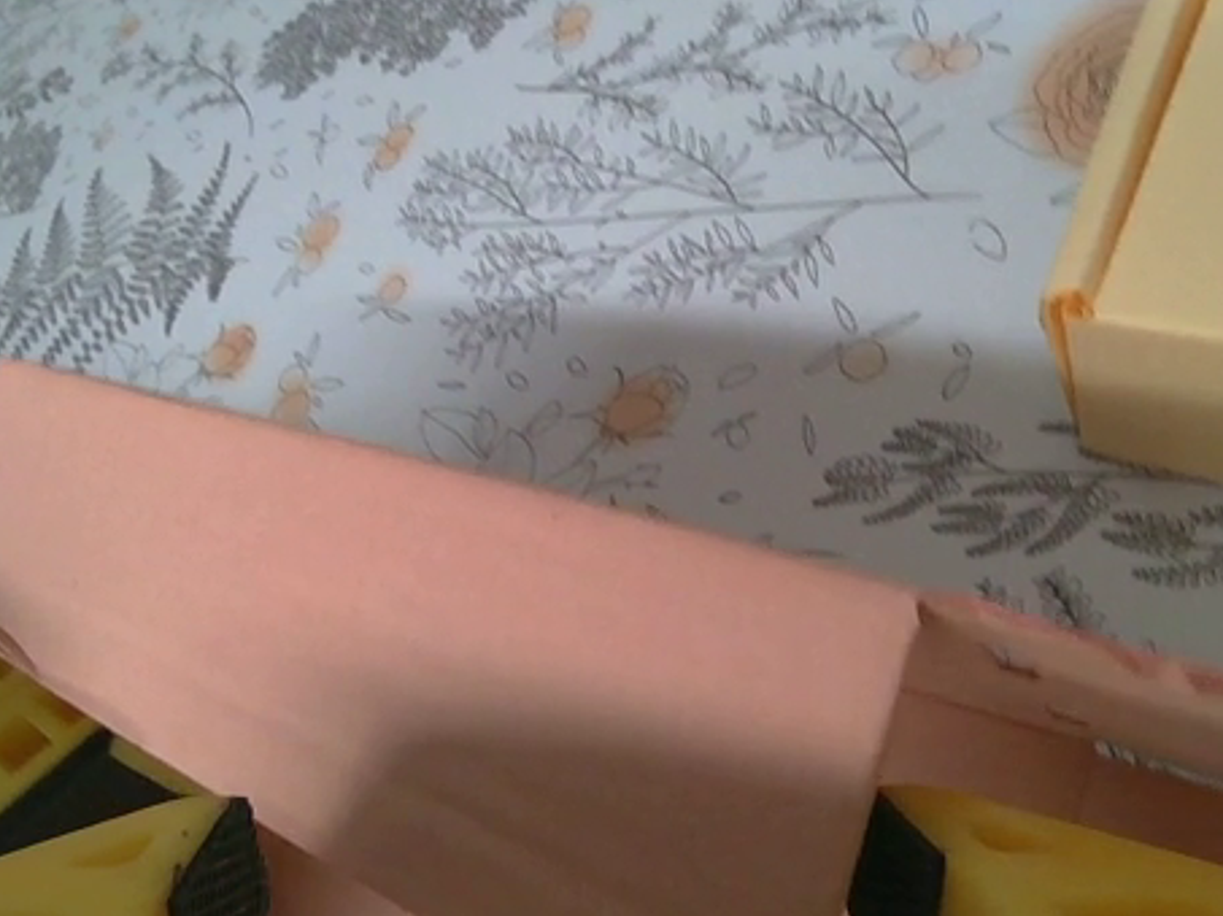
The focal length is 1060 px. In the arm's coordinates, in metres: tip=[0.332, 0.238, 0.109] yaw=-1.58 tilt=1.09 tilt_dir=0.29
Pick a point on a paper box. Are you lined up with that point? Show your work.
Paper box: at (557, 749)
Going straight down, the gripper lands at: (558, 841)
Error right in the image ≈ 0.004 m
Error up in the image ≈ 0.006 m
Image right, in the arm's axes = (cos(yaw), sin(yaw)) = (cos(-1.58), sin(-1.58)) = (-0.009, -1.000)
Image up, in the arm's axes = (-sin(yaw), cos(yaw)) = (1.000, -0.009)
Move = error right · image right + error up · image up = 0.004 · (-0.009, -1.000) + 0.006 · (1.000, -0.009) = (0.006, -0.004) m
Goal = tip + move = (0.332, 0.238) + (0.006, -0.004) = (0.338, 0.234) m
Distance to move = √(0.006² + (-0.004)²) = 0.007 m
Lined up (within 0.02 m)? 0.007 < 0.02, so yes
